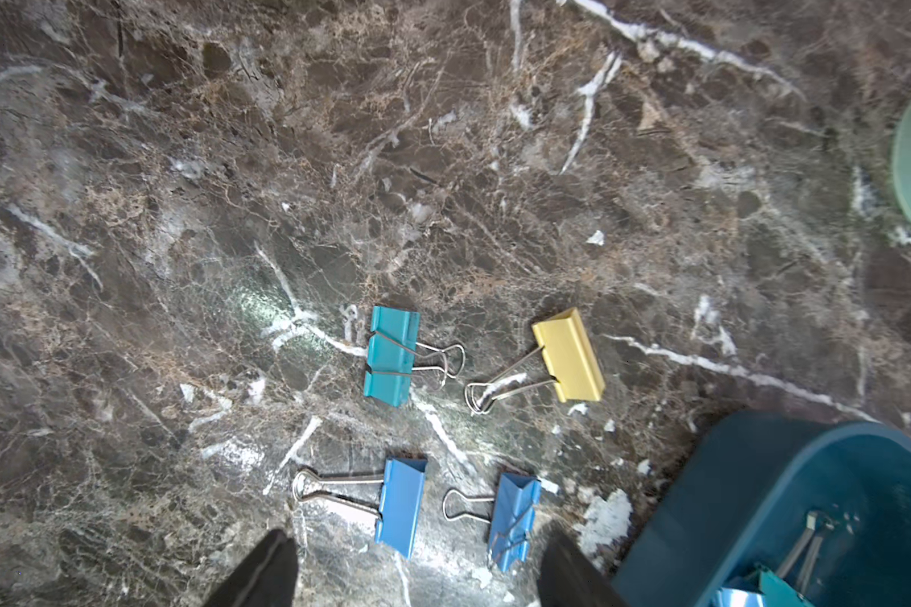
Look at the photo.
### Which way, and how far, should the hand shift sideways to be centered on the yellow binder clip at column 571, row 361? (in m) Round it.
Right by 0.09 m.

### What forward distance along the approach axis separates the fingertips from the yellow binder clip at column 571, row 361? (in m) Round it.
About 0.13 m.

### How far do I need to slide sideways to line up with the blue clip at column 517, row 489? (in m) Round it.
Right by 0.06 m.

### What is the forward (approach-axis) distance from the jaw tips to the blue clip at column 517, row 489? (in m) Round it.
About 0.10 m.

